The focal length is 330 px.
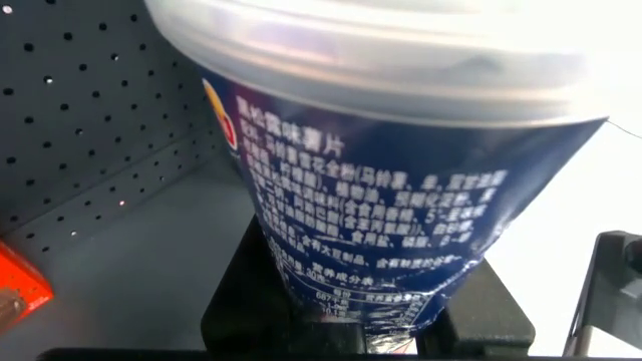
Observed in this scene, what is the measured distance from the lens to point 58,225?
30.5cm

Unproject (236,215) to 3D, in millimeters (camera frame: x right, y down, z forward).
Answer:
(-105, 36, 401)

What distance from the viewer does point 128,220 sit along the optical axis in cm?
36.3

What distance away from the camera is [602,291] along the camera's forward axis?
43.4cm

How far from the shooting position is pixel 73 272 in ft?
1.060

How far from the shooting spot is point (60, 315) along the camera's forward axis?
303 millimetres

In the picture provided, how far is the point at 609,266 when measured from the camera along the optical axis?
454mm

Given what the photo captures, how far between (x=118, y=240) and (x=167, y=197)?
69 millimetres

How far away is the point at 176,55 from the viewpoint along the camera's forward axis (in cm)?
30.6

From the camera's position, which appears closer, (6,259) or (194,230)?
(6,259)

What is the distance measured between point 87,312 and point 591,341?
563 millimetres

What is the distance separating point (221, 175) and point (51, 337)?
0.752ft

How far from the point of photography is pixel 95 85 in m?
0.263

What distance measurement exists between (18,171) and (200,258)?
176mm

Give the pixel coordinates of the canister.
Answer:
(371, 221)

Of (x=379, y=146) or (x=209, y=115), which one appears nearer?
(x=379, y=146)

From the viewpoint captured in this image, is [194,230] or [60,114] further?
[194,230]

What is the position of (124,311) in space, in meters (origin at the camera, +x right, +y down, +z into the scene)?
(-0.193, 0.124, 0.319)
